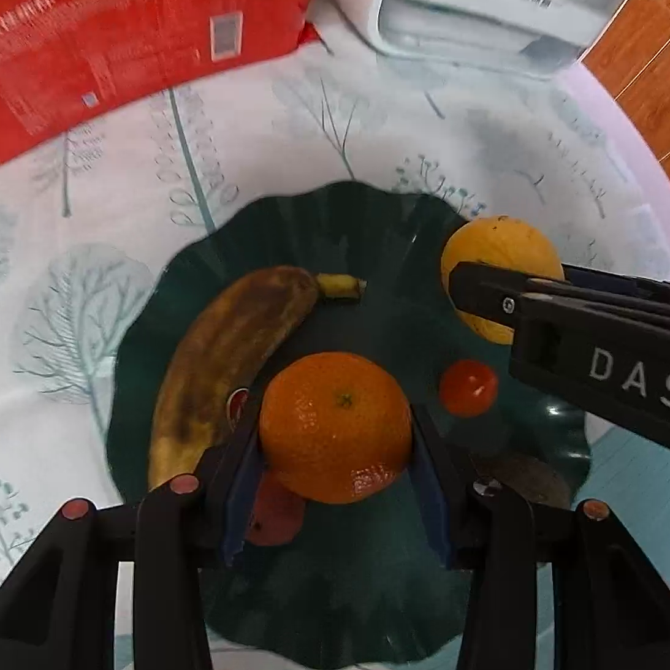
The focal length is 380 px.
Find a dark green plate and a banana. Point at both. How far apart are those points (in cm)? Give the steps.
Dark green plate: pixel (357, 588), depth ≈ 14.8 cm
Banana: pixel (238, 331), depth ≈ 14.3 cm
Offset across the image ≈ 13.5 cm
Depth offset = 14.8 − 14.3 = 0.5 cm
Total distance = √(offset across the image² + depth offset²) = √(13.5² + 0.5²) = 13.5 cm
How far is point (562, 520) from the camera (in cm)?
6.4
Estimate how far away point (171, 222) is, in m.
0.192
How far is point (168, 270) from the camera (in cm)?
15.7
